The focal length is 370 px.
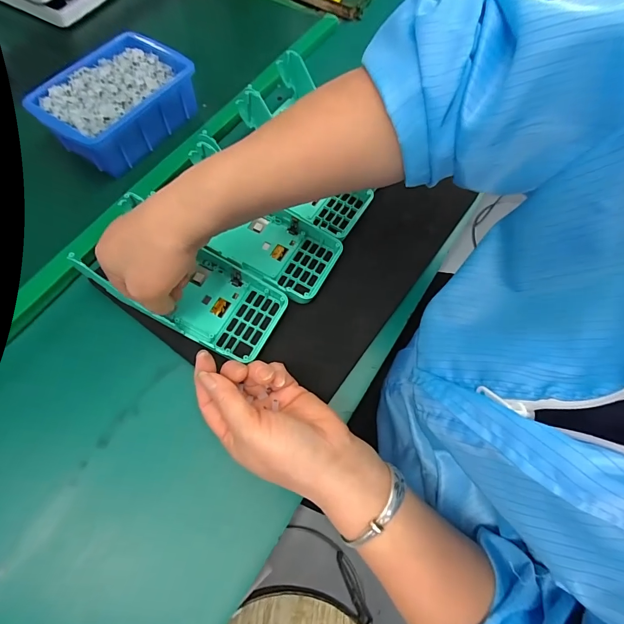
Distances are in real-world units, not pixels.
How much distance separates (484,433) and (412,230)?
0.259 m

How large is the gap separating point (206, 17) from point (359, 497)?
2.219 feet

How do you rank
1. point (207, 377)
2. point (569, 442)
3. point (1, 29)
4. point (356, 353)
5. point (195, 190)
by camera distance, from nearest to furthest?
point (569, 442), point (195, 190), point (207, 377), point (356, 353), point (1, 29)

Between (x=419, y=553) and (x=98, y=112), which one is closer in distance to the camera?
(x=419, y=553)

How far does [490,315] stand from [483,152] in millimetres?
105

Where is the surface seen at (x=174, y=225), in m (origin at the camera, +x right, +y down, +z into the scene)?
(-0.088, -0.055, 0.238)

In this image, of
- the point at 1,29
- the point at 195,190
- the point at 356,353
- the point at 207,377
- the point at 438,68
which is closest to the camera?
the point at 438,68

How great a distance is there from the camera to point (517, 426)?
17.2 centimetres

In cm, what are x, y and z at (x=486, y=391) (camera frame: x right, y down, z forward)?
(9.9, 4.5, 21.1)

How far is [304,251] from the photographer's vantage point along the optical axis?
37.3cm

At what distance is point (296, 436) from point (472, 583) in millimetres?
146

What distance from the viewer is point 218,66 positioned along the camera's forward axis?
23.91 inches

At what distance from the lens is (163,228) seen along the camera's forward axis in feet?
0.782

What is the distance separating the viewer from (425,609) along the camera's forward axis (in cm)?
23.8

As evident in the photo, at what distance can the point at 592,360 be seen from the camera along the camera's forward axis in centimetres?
18.4

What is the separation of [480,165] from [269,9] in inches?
19.06

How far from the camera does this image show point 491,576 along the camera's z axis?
0.817 feet

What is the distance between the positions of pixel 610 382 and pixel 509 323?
7.6 cm

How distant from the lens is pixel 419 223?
0.396 meters

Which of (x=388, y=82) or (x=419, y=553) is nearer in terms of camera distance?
(x=388, y=82)

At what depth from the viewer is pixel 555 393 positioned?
7.10 inches

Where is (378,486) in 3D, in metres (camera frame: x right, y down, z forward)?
(0.045, 0.118, 0.251)

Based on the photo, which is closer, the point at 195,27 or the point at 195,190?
the point at 195,190
